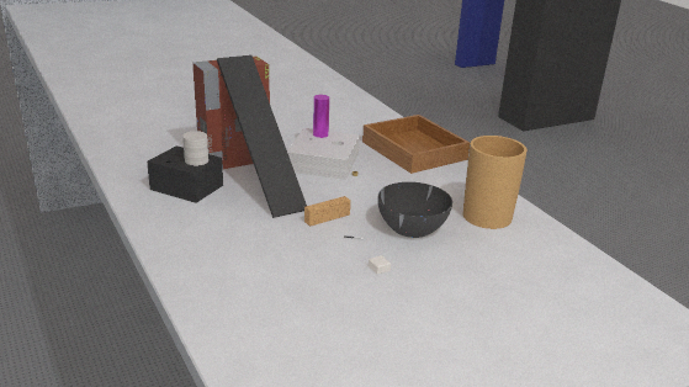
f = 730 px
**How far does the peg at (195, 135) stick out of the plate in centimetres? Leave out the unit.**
4

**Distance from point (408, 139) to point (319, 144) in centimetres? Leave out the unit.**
19

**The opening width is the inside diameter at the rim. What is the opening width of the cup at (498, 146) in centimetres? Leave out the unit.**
7

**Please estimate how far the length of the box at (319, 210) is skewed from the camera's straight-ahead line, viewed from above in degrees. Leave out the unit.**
55

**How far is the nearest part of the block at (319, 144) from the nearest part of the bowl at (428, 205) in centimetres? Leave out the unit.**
12

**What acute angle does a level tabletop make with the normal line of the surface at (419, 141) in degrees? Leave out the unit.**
90

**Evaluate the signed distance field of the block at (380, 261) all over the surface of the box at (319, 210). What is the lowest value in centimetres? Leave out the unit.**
13

